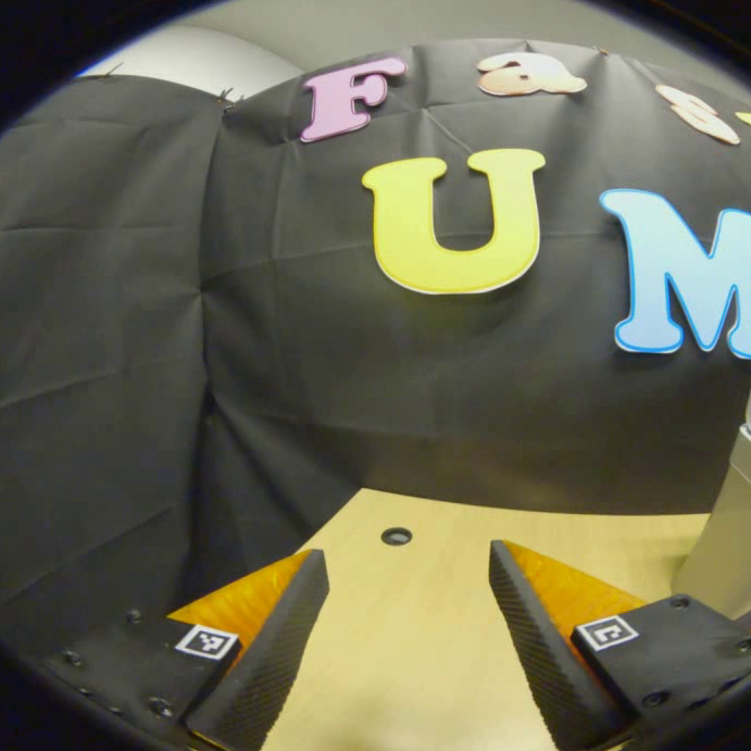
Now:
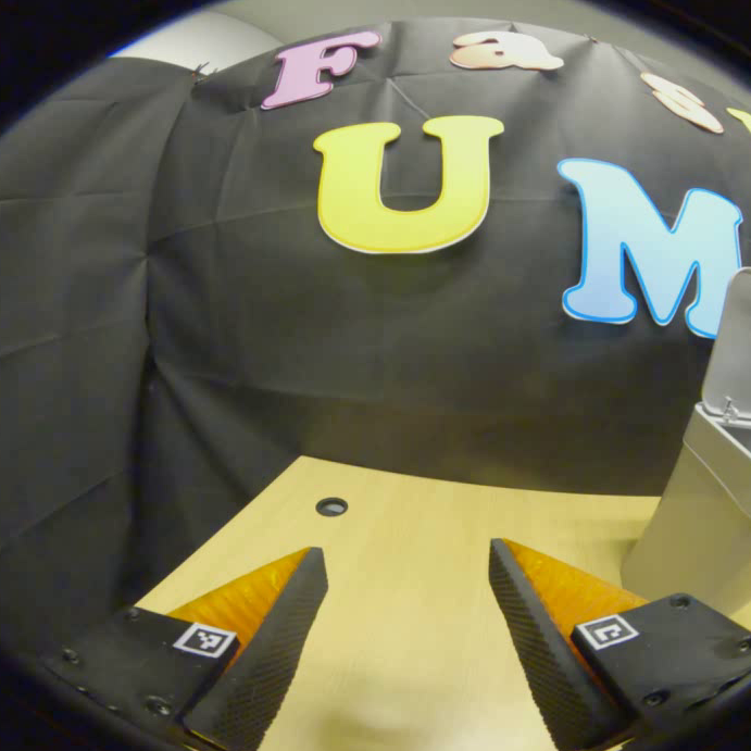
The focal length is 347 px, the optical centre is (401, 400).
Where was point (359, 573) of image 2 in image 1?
[419, 598]
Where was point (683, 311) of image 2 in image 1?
[725, 335]
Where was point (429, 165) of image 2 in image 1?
[478, 202]
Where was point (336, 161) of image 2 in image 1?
[387, 199]
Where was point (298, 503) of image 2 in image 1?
[362, 534]
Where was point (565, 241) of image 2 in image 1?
[612, 273]
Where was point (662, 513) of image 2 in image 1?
[710, 529]
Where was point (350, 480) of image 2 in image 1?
[414, 511]
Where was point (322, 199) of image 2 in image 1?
[377, 239]
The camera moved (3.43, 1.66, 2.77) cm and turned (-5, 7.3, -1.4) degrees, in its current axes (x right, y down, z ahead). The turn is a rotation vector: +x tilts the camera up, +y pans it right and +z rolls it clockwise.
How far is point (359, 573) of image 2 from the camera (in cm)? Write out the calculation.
Match in image 1: (419, 598)
Lens distortion: too large to triangulate
Estimated depth ~ 41.8 cm
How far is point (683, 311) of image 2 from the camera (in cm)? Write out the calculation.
Match in image 1: (725, 335)
Lens distortion: too large to triangulate
Estimated depth ~ 40.8 cm
